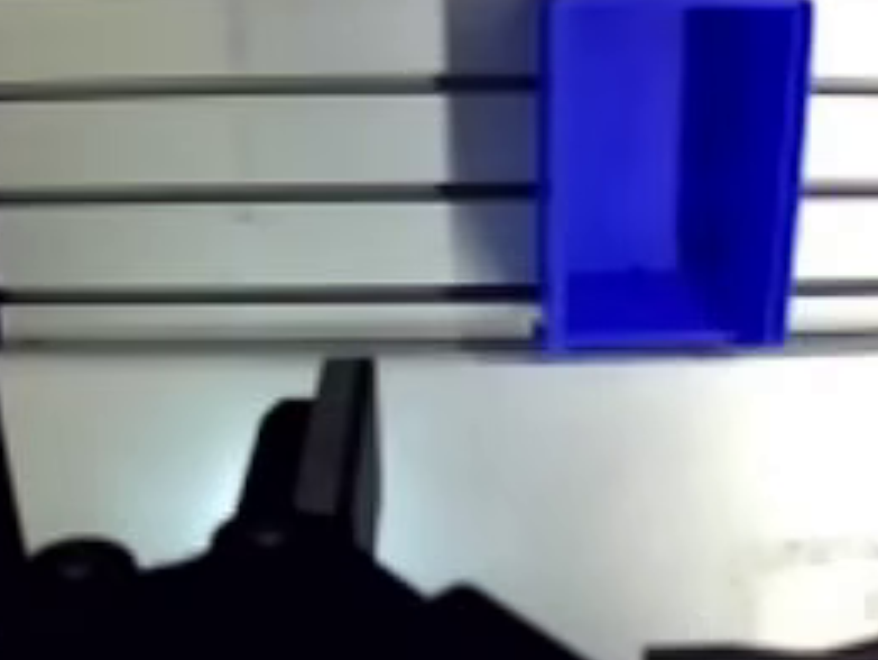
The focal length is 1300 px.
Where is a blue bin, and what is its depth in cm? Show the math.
Position in the image: (671, 166)
Endpoints: (536, 165), (802, 170)
Size in the image = sqrt((802 - 536)**2 + (170 - 165)**2) = 266 px
Physical size ~ 10.9 cm
Depth = focal length * physical size / size in the image = 1300 * 10.9 / 266 = 53.3 cm
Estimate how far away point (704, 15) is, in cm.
55.0
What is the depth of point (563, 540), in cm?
63.8
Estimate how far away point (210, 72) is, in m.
0.553
